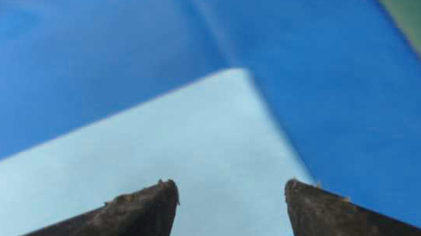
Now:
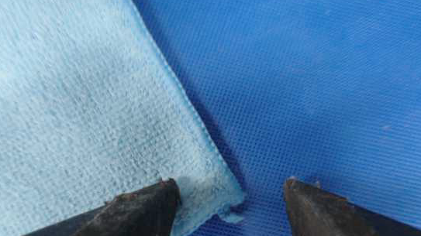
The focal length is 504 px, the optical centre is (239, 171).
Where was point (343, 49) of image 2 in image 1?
[380, 158]
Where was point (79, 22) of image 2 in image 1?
[254, 139]
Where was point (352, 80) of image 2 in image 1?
[385, 172]
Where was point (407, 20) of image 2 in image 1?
[412, 147]
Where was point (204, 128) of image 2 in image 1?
hidden
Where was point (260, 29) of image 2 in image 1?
[339, 147]
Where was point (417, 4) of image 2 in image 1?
[417, 140]
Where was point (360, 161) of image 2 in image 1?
[390, 208]
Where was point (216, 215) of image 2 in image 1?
hidden
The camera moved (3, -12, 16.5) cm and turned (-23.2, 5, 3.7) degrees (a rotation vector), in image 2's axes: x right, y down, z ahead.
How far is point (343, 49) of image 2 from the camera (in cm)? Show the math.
Match in image 1: (380, 158)
Lens distortion: small
Corrected for the turn = (380, 158) rotated by (23.2, -5, -3.7) degrees = (337, -67)
Shift in y = -67 - 49 = -116 px
Pixels from centre = -67 - 171 = -238 px
Depth = (focal length * move down - pixels from centre * move ahead) / shift = (504 * (-12) - (-238) * 16.5) / (-116) = (-6048 - (-3927)) / (-116) = -2121 / (-116) = 18.3 cm
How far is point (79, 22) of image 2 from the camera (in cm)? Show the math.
Match in image 1: (254, 139)
Lens distortion: small
Corrected for the turn = (254, 139) rotated by (23.2, -5, -3.7) degrees = (199, -84)
Shift in x = 199 - 79 = 120 px
Pixels from centre = 199 - 239 = -40 px
Depth = (focal length * move right - pixels from centre * move ahead) / shift = (504 * 3 - (-40) * 16.5) / 120 = (1512 - (-660)) / 120 = 2172 / 120 = 18.1 cm
